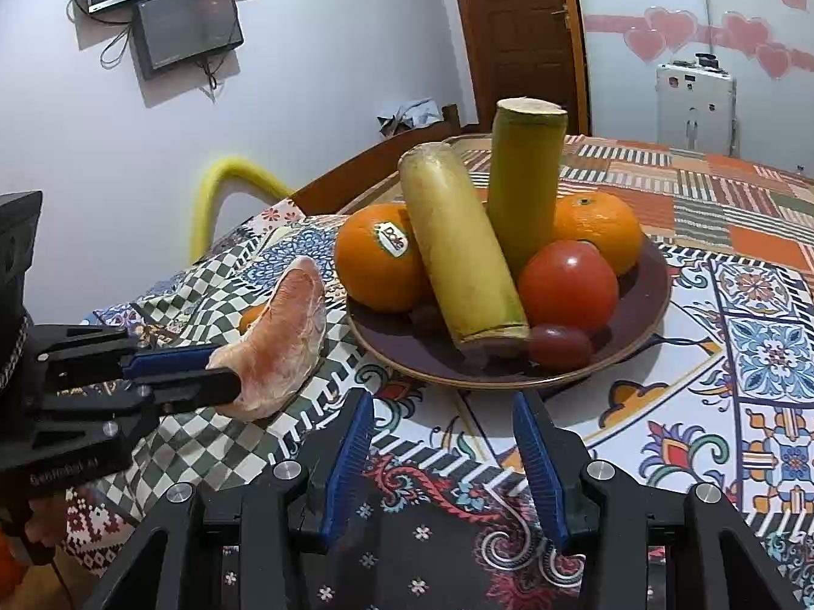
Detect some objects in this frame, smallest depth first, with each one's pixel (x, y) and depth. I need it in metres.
1. red tomato: [558, 348], 0.147 m
2. red tomato: [569, 283], 0.155 m
3. orange fruit: [602, 219], 0.184 m
4. dark brown plate: [645, 290], 0.186 m
5. orange fruit: [379, 264], 0.187 m
6. yellow foam tube: [203, 222], 1.096 m

